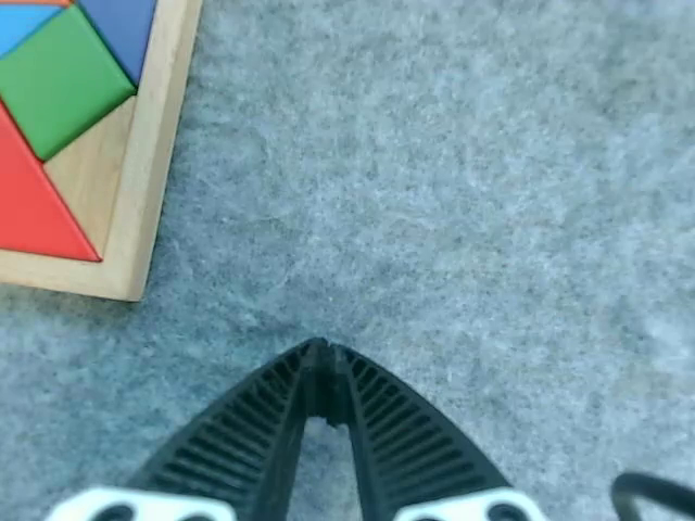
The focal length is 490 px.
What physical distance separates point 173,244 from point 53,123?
0.050 m

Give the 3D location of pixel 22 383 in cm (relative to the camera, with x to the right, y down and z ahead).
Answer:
(-10.0, 3.6, 14.5)

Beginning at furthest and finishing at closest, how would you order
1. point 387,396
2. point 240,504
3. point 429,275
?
1. point 429,275
2. point 387,396
3. point 240,504

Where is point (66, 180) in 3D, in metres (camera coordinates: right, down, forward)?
(-0.085, -0.023, 0.143)

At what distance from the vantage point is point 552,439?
127 millimetres

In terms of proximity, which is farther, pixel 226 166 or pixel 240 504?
pixel 226 166

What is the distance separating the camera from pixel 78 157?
0.470 feet

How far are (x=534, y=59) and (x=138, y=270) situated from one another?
12.8cm

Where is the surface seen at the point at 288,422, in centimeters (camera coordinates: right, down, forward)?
(-1.4, 3.2, 9.8)

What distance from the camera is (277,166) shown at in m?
0.145

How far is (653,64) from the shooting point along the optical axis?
0.137m

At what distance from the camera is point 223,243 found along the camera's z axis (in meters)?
0.144

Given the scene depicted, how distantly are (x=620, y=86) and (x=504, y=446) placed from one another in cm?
10.4

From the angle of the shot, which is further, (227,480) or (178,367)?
(178,367)

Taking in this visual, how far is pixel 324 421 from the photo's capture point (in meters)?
0.133

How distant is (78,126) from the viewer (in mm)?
143

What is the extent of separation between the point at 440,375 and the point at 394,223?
0.144 ft

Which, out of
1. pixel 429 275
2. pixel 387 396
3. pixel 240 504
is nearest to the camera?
pixel 240 504

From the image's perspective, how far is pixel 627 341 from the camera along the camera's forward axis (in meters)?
0.129

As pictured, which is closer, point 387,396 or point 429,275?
point 387,396

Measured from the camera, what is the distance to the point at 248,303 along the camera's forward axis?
0.141 meters

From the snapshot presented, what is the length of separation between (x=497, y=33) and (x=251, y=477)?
0.132 meters

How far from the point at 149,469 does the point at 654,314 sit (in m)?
0.123
